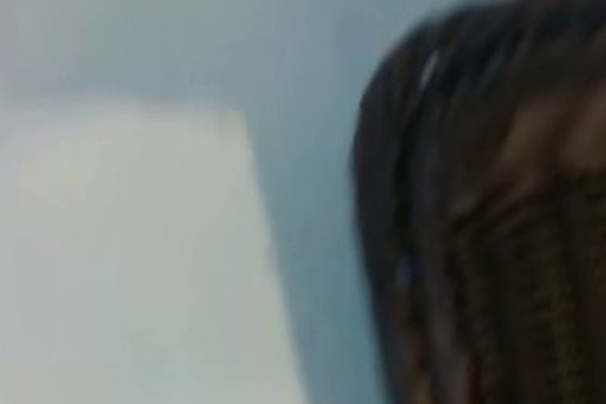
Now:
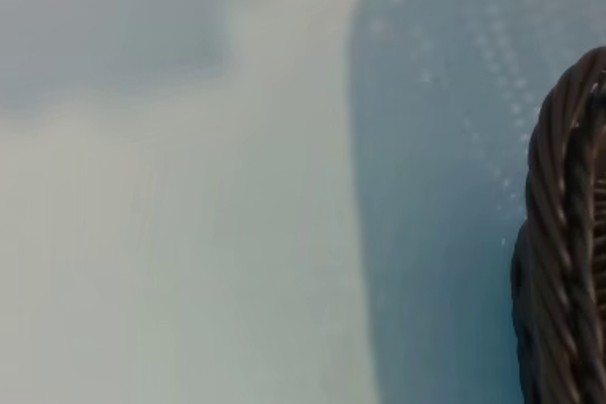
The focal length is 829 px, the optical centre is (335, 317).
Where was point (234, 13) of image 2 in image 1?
out of view
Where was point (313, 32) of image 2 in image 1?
out of view
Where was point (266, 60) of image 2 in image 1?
out of view
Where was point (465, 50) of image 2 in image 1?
out of view
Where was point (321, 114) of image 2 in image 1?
out of view
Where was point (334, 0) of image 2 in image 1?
out of view
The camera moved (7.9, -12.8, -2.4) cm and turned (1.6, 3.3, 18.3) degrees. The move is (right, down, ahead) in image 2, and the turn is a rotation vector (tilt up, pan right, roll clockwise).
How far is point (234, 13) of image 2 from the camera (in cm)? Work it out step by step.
Same point in image 1: out of view, so can't triangulate
Depth: about 33.2 cm
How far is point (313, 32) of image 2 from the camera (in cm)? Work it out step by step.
Same point in image 1: out of view, so can't triangulate
Depth: about 34.0 cm
